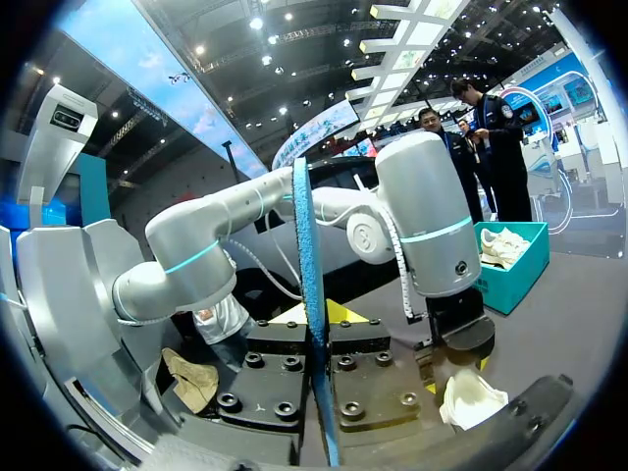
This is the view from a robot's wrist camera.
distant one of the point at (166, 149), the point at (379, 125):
point at (379, 125)
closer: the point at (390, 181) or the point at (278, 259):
point at (390, 181)
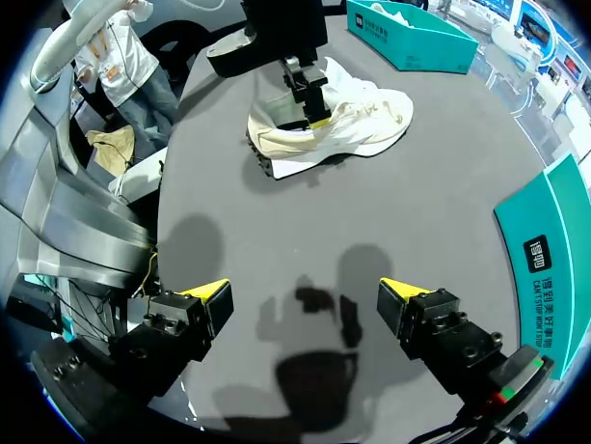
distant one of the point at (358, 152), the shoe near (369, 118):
point at (358, 152)
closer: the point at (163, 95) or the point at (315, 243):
point at (315, 243)
